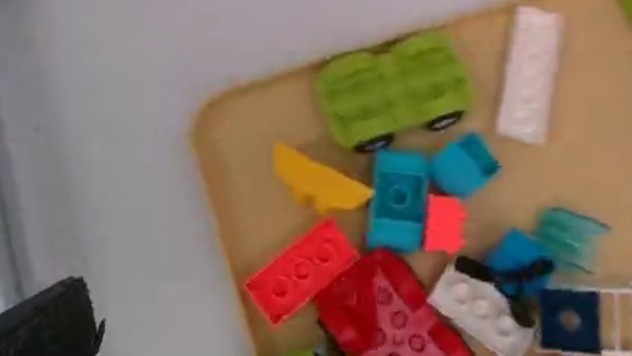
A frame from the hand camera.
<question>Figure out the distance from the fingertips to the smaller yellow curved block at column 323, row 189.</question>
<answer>0.235 metres</answer>
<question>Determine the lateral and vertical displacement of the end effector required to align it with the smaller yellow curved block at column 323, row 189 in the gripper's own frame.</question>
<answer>left 0.026 metres, then down 0.117 metres</answer>
